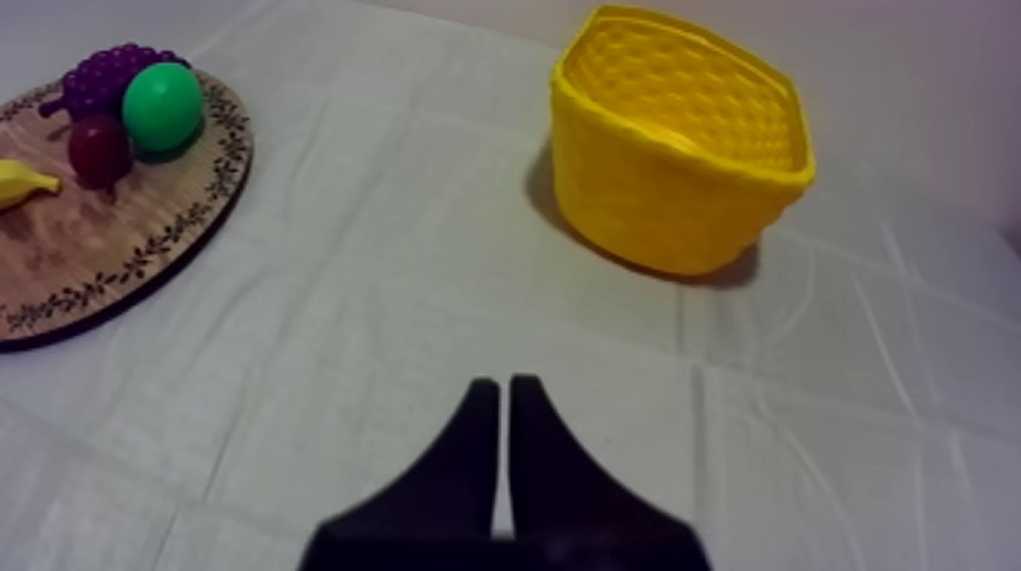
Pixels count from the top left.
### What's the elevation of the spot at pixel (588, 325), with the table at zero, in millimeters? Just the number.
0

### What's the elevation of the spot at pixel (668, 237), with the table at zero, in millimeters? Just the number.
35

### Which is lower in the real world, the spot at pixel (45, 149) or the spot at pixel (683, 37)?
spot at pixel (45, 149)

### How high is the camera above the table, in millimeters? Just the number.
264

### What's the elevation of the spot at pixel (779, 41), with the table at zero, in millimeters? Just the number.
91

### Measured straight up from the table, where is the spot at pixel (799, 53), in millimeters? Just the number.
87

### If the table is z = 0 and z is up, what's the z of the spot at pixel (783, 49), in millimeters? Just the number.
84

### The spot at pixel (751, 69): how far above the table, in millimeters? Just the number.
98

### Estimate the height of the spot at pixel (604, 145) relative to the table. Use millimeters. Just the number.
82

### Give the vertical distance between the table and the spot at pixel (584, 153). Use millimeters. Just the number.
68

